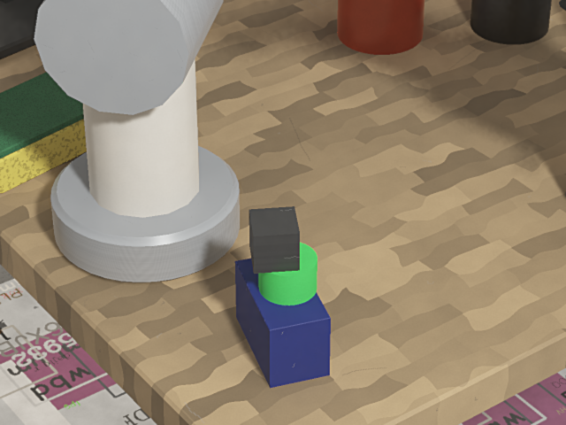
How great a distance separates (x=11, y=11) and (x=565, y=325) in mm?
523

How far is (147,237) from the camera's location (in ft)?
3.406

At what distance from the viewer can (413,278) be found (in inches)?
41.81

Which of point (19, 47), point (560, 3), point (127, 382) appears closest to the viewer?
point (560, 3)

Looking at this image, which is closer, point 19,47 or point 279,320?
point 279,320

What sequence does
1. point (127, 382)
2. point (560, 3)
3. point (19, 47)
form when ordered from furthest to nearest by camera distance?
1. point (19, 47)
2. point (127, 382)
3. point (560, 3)

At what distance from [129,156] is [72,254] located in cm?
7.8

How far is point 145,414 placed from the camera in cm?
195.1

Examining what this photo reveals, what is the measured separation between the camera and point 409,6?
126.6 cm

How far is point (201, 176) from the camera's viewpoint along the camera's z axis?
1.091 metres

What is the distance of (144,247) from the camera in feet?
3.404

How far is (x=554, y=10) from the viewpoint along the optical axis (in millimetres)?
1338

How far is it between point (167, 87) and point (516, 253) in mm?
256

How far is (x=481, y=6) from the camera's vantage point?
129.1 centimetres

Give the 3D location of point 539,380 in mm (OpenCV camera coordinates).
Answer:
(152, 100, 1025)

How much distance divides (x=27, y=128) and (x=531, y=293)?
0.348 metres

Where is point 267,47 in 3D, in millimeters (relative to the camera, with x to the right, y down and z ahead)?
(-12, -124, 1292)

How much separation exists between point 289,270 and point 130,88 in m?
0.138

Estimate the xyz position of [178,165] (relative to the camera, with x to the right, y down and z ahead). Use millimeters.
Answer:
(-63, -29, 1044)

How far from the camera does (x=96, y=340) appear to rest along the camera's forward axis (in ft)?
3.371

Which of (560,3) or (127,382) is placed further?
(127,382)

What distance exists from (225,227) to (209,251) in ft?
0.058
